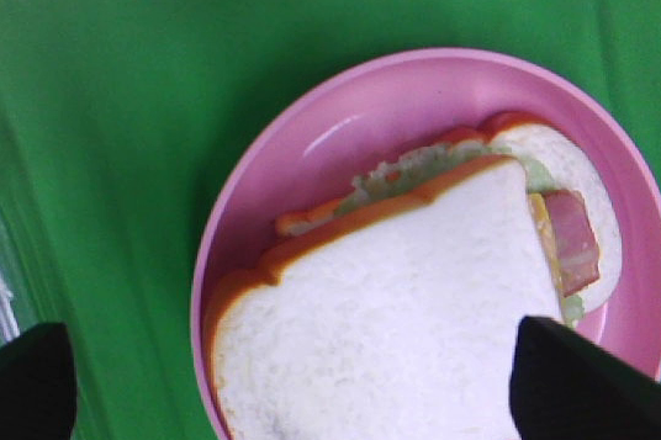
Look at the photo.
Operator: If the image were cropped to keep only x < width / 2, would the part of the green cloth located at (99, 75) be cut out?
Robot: no
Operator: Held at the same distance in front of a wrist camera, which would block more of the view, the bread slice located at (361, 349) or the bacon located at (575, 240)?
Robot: the bread slice
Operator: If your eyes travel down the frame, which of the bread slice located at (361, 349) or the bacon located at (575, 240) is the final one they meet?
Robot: the bread slice
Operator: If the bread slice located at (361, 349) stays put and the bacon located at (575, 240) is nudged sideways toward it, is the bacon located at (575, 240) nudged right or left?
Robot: left
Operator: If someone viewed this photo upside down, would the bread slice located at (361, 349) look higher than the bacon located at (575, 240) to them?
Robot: yes
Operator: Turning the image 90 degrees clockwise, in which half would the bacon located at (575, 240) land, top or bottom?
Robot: bottom
